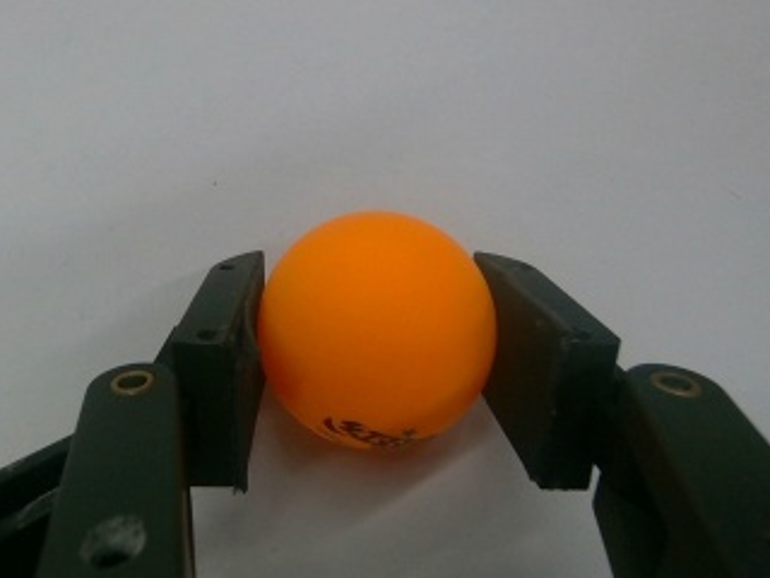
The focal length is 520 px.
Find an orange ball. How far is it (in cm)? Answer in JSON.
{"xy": [376, 314], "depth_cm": 7.0}
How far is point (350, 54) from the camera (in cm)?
16.0
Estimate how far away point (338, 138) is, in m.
0.143
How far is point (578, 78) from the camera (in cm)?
15.7
